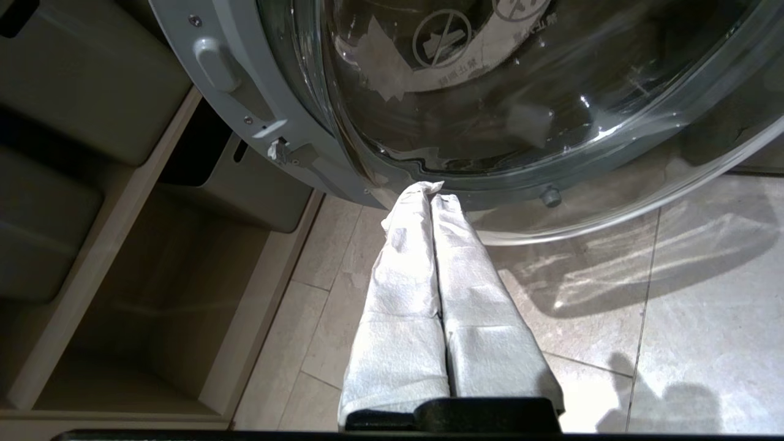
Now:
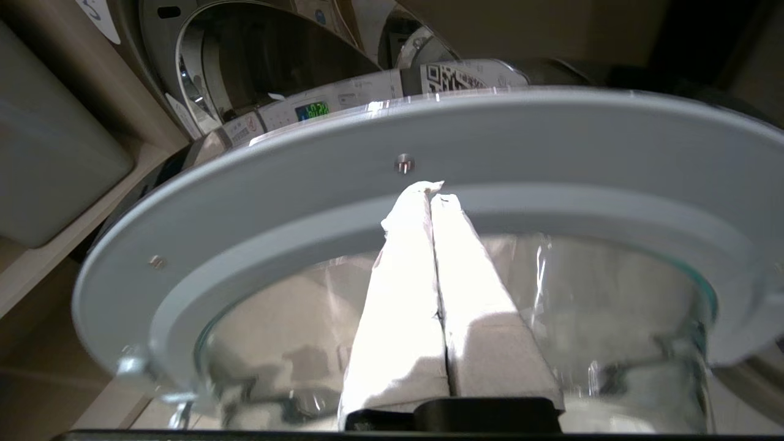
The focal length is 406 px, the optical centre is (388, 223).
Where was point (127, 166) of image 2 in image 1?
hidden
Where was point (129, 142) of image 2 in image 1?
hidden
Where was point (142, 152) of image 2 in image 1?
hidden
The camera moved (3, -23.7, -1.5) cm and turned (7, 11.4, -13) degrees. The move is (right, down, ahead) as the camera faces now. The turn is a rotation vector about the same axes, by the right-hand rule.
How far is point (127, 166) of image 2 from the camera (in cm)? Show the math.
Same point in image 1: hidden, so can't triangulate
Depth by eye ≈ 87.5 cm
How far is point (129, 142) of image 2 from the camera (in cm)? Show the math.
Same point in image 1: hidden, so can't triangulate
Depth by eye ≈ 92.1 cm
